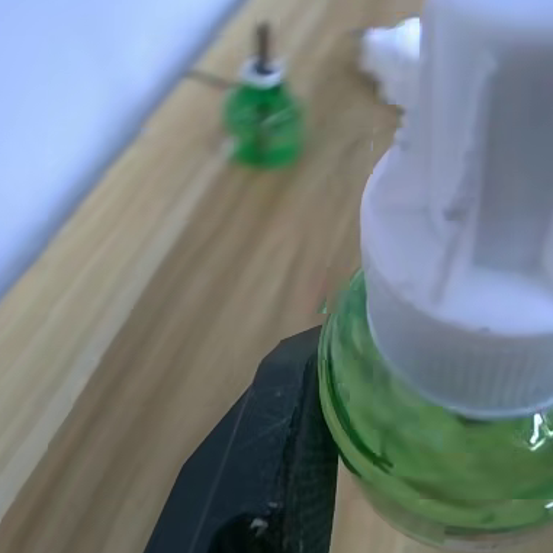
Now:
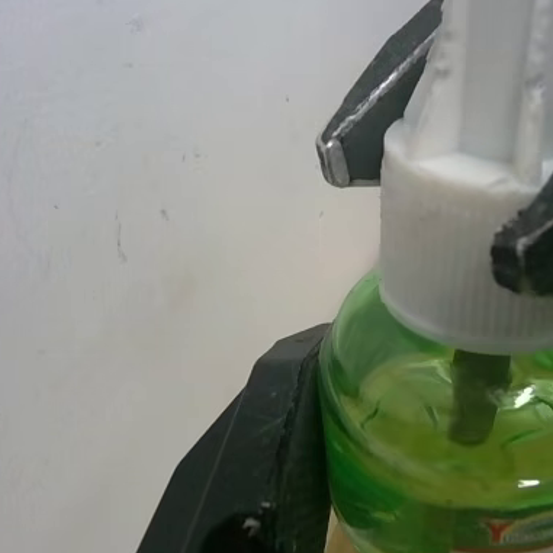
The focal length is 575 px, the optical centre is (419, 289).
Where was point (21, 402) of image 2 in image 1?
out of view
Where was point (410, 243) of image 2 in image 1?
moved
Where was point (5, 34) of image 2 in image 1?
out of view
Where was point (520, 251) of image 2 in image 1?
moved
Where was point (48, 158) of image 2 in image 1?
out of view
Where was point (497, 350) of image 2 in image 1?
moved
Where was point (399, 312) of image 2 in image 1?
moved
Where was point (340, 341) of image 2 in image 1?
moved
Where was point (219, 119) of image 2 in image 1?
out of view
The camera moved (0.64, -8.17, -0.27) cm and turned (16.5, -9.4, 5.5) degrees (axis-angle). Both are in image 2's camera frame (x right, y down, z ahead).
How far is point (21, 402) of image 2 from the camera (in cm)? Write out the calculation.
In image 1: out of view, so can't triangulate
Depth by eye ~ 19.7 cm
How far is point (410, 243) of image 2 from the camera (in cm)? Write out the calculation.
In image 1: it moved, so can't triangulate
Depth by eye ~ 6.0 cm
